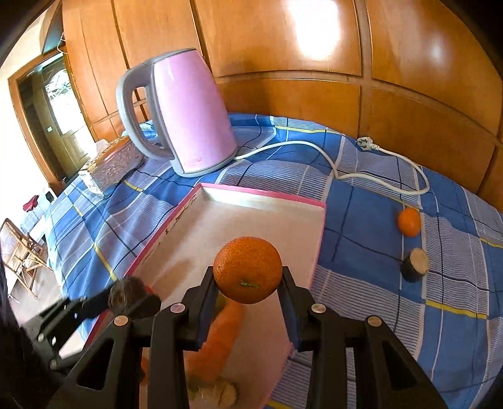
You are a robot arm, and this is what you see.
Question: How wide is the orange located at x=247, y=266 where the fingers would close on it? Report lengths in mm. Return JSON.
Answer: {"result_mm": 36}

